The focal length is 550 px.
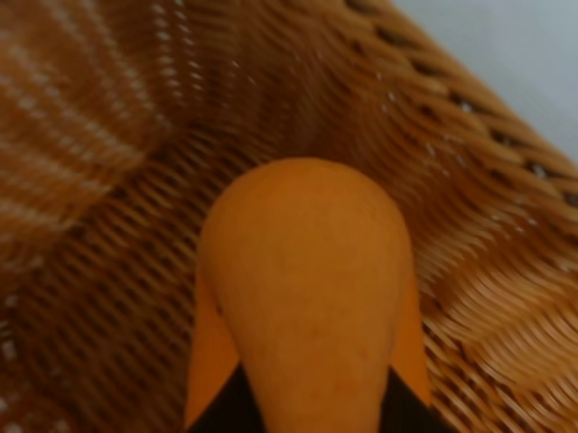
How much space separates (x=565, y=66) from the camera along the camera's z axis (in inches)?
8.51

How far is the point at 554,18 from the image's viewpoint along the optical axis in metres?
0.218

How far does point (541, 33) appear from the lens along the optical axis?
21.7cm

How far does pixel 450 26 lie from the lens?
0.712ft

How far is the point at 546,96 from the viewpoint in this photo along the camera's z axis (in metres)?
0.215

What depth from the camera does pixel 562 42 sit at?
217 mm

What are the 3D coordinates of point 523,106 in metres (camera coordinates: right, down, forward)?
(0.090, -0.043, 0.215)

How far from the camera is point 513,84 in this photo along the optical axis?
216 mm

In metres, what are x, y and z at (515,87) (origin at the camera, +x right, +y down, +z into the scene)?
(0.087, -0.051, 0.216)

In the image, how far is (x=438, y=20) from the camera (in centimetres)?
21.7

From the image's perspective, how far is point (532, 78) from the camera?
0.708 ft
